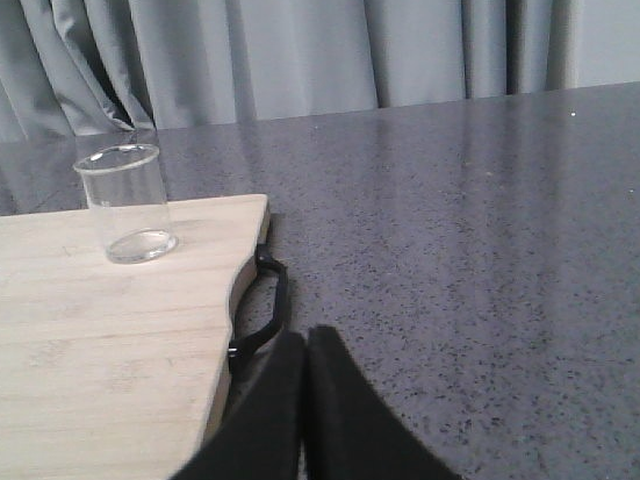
Is the distance from the camera to the spot at 538,378 greater than the distance to the spot at 330,226? Yes or no?

no

Is the distance from the camera to the spot at 632,405 greater than the distance to the spot at 632,19? Yes or no?

no

Is the distance from the camera to the spot at 518,472 greater than the distance to the spot at 2,256? Yes or no?

no

Camera distance of the spot at 117,205?

32.9 centimetres

If you measured straight from the spot at 518,472 to the spot at 632,19 with a ruler, what would you get?

65.7 centimetres

